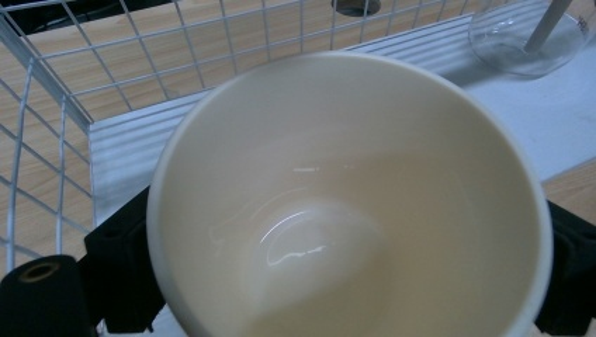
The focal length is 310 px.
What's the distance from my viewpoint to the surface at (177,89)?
~0.232 m
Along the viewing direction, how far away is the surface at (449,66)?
~0.225 m
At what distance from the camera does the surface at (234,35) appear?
~0.266 m
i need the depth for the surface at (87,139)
~0.192 m
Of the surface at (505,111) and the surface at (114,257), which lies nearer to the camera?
The surface at (114,257)
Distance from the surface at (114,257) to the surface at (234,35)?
~0.244 m
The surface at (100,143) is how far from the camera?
~0.188 m
